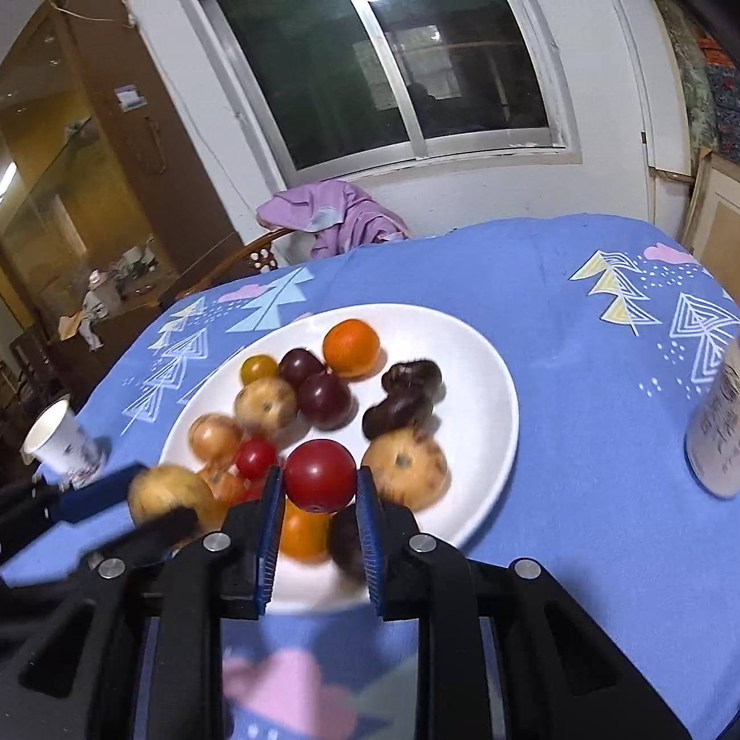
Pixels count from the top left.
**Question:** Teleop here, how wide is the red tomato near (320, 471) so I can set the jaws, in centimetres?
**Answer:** about 2.6 centimetres

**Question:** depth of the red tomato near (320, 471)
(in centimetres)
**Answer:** about 11.9 centimetres

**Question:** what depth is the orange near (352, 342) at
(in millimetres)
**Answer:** about 267 millimetres

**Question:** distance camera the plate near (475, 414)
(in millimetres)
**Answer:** about 208 millimetres

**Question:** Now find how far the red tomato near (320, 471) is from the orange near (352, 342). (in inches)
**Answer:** about 6.4 inches

